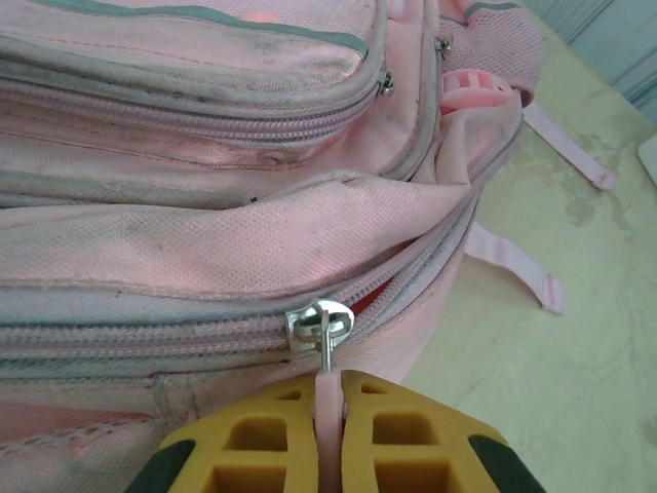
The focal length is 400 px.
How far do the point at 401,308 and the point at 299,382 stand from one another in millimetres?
34

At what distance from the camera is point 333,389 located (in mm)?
71

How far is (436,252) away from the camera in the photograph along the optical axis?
0.12 metres

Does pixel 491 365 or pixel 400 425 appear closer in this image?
pixel 400 425

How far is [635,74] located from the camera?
46.9cm

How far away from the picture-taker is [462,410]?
8.70 inches

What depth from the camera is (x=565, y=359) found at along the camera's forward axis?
0.26 m

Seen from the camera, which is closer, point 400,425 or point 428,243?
point 400,425

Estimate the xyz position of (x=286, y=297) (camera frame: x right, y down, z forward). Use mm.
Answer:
(-8, 12, 90)

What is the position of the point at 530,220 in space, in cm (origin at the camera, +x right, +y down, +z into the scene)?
(15.6, -1.8, 30.2)

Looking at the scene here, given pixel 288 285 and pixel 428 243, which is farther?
pixel 428 243

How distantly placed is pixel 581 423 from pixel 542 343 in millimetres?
50

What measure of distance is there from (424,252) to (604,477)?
22.5cm

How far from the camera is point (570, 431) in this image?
23.8 cm

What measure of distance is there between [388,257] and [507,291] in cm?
19.4

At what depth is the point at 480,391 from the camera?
0.753 feet

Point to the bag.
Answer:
(205, 236)

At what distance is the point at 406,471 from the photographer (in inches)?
2.34
